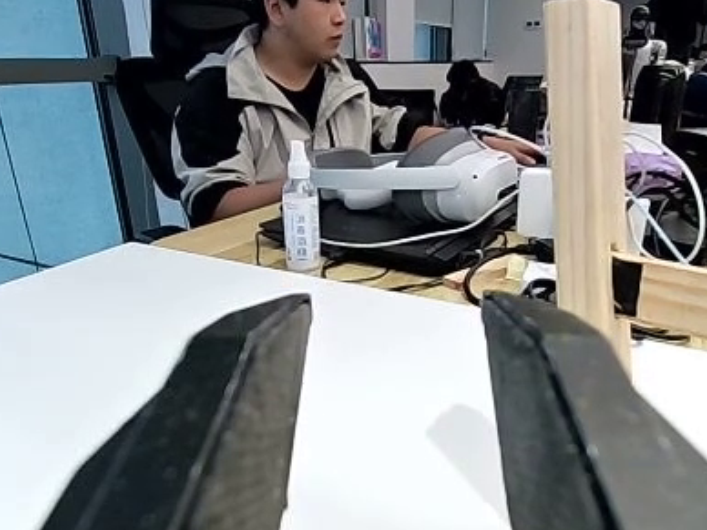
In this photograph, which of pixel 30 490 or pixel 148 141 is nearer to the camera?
pixel 30 490

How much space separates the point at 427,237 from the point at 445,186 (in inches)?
2.50

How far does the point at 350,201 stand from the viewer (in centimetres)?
75.4

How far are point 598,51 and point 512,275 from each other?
1.321ft

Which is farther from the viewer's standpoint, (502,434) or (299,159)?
(299,159)

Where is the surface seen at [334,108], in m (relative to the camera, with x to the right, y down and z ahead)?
(-0.043, -0.366, 1.303)

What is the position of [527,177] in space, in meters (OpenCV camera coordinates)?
(0.198, -0.100, 0.617)

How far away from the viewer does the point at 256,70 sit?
1199 mm

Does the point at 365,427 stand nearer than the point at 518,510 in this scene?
No

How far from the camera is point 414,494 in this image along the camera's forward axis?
11.06 inches

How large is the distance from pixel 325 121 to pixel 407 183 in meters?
0.686

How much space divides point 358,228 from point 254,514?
2.081 ft

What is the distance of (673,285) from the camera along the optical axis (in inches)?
7.68

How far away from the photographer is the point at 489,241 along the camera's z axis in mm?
664

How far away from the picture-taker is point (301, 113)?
50.20 inches

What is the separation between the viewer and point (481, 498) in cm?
27.5

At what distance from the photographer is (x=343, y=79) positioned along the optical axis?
52.69 inches
